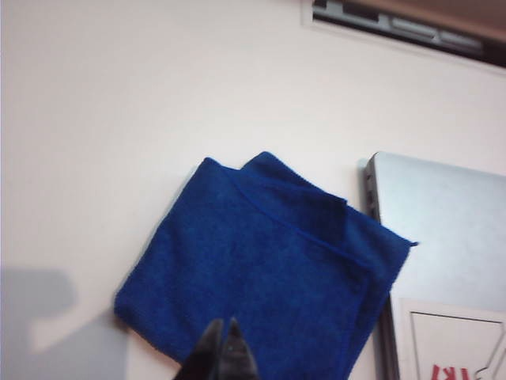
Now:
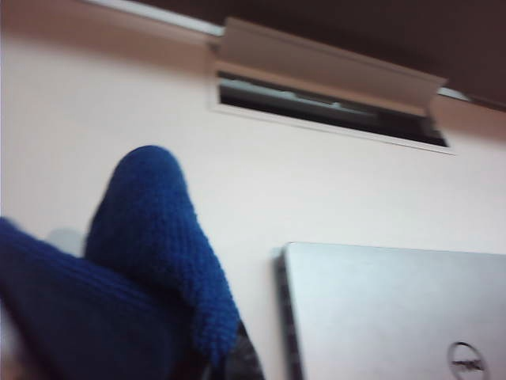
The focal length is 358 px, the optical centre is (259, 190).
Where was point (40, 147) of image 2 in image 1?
[155, 50]
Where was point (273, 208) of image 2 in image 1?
[362, 123]
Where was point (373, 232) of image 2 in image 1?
[465, 156]
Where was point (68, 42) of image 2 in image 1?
out of view
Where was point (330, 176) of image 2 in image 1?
[423, 99]
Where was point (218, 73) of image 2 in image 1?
out of view
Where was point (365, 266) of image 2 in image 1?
[455, 182]
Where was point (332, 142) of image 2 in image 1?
[428, 65]
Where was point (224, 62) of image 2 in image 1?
out of view
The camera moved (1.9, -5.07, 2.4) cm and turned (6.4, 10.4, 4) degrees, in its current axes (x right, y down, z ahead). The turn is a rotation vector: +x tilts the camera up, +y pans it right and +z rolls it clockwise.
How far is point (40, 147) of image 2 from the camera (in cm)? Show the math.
Match in image 1: (155, 50)
Lens distortion: small
Without the rotation = (155, 50) rotated by (-6.4, -10.4, -4) degrees = (76, 96)
Parallax in y = 96 - 147 = -51 px
Pixels from centre = 96 - 190 = -94 px
Depth = (focal length * move down - pixels from centre * move ahead) / parallax = (358 * (-5.07) - (-94) * 2.4) / (-51) = (-1815.06 - (-225.6)) / (-51) = -1589.46 / (-51) = 31.2 cm
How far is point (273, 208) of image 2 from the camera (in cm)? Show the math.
Match in image 1: (362, 123)
Lens distortion: small
Without the rotation = (362, 123) rotated by (-6.4, -10.4, -4) degrees = (290, 161)
Parallax in y = 161 - 208 = -47 px
Pixels from centre = 161 - 190 = -29 px
Depth = (focal length * move down - pixels from centre * move ahead) / parallax = (358 * (-5.07) - (-29) * 2.4) / (-47) = (-1815.06 - (-69.6)) / (-47) = -1745.46 / (-47) = 37.1 cm
